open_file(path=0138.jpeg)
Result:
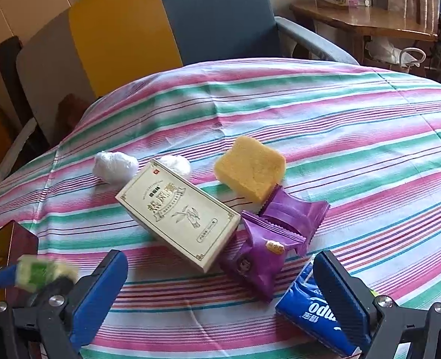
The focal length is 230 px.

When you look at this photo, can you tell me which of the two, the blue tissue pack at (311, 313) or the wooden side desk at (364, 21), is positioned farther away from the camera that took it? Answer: wooden side desk
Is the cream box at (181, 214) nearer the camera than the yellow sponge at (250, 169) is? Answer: yes
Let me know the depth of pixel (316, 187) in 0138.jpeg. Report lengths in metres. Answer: 0.230
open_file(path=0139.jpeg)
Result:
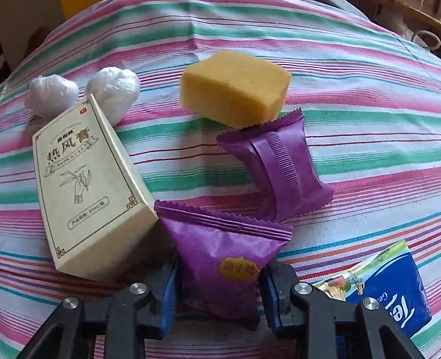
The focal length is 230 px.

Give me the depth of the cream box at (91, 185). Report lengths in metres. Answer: 0.090
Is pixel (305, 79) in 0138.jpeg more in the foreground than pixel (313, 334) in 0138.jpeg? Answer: no
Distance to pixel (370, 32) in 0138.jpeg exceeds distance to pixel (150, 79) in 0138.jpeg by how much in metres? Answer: 0.141
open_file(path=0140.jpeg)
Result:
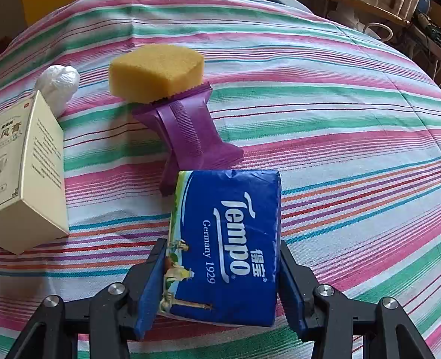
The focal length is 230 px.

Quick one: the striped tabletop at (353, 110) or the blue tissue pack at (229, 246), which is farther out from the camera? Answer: striped tabletop
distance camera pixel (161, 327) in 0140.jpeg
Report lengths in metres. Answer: 0.097
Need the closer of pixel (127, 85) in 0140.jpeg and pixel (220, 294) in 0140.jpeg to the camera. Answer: pixel (220, 294) in 0140.jpeg
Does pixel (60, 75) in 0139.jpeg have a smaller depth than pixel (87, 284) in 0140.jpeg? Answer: no
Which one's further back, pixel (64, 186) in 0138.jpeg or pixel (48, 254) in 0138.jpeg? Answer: pixel (64, 186) in 0138.jpeg
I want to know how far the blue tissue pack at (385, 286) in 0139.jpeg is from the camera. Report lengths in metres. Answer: 0.080
